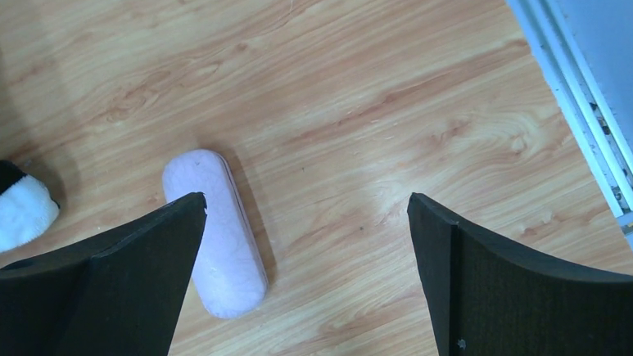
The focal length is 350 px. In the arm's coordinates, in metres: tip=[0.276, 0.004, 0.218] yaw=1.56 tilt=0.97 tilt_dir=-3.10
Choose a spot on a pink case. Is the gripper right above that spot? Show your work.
Pink case: at (229, 277)
Spot straight below the gripper: (329, 198)
Error right in the picture: about -0.086 m
Error up in the picture: about -0.071 m
Picture right, in the arm's axes = (cos(yaw), sin(yaw)) = (cos(1.56), sin(1.56)) = (0.011, 1.000)
Picture up, in the arm's axes = (-sin(yaw), cos(yaw)) = (-1.000, 0.011)
Move = error right * picture right + error up * picture up = -0.086 * (0.011, 1.000) + (-0.071) * (-1.000, 0.011) = (0.070, -0.087) m
Goal = tip + move = (0.276, 0.004) + (0.070, -0.087) = (0.346, -0.083) m
Distance to move = sqrt(0.070^2 + (-0.087)^2) = 0.112 m
Lined up (within 0.02 m)? 0.112 >= 0.02, so no
